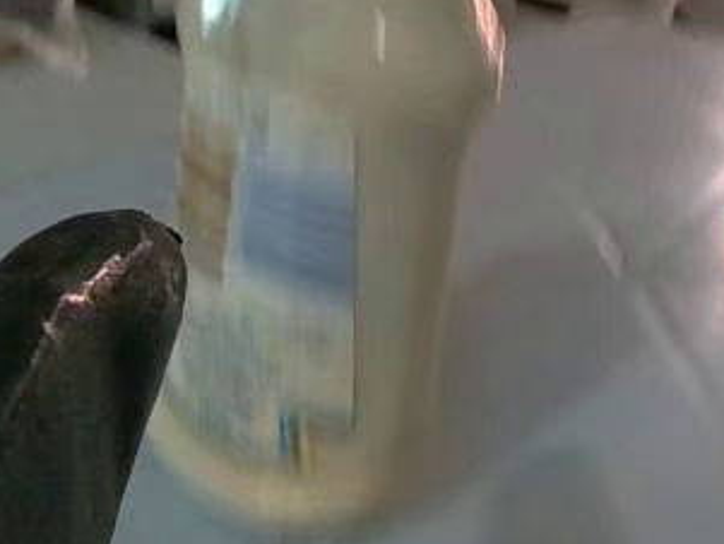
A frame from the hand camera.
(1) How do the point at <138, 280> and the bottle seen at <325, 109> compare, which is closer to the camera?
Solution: the point at <138, 280>
